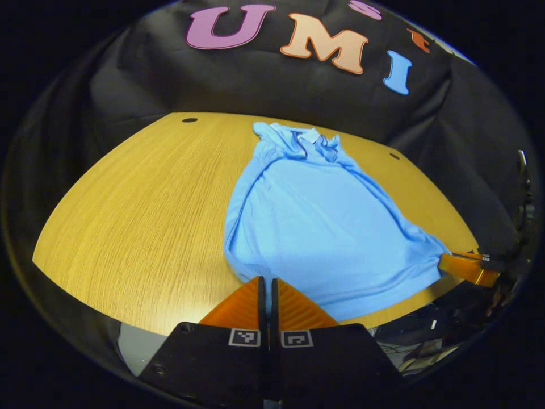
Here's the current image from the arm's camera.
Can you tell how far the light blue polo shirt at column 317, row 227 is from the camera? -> Its depth is about 240 millimeters.
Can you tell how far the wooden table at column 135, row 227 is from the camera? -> Its depth is about 185 millimeters.
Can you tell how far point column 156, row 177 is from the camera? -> Its depth is about 265 millimeters.
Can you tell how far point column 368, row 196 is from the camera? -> Its depth is about 319 millimeters.
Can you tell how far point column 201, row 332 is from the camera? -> Its depth is about 60 millimeters.
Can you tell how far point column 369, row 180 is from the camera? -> Its depth is about 352 millimeters.
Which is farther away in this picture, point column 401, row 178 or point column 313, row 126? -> Point column 313, row 126.
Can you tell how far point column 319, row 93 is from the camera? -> Roughly 549 millimeters from the viewpoint.
